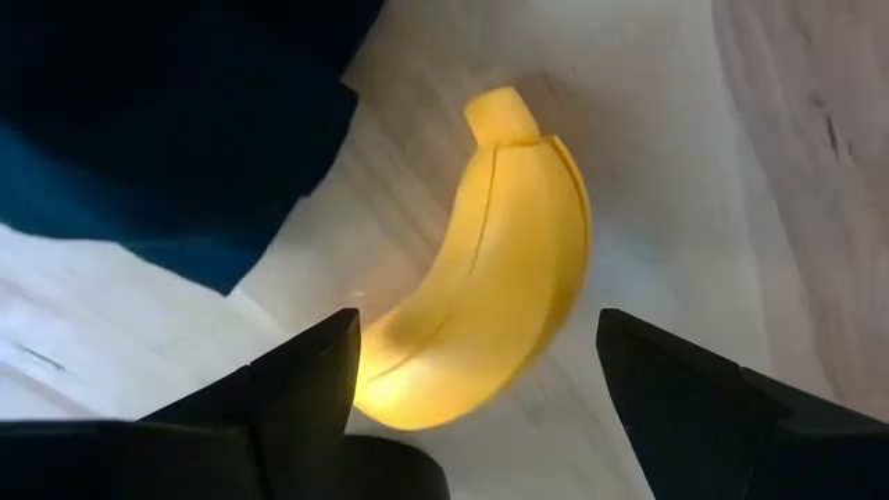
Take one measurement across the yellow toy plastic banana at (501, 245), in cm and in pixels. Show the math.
Real size ~ 7.6 cm
Endpoints: (417, 429), (552, 136)
Size in pixels = sqrt((552 - 417)**2 + (429 - 136)**2) = 323 px
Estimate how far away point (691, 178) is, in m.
0.12
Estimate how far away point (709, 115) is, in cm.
10.8
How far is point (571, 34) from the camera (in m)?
0.10
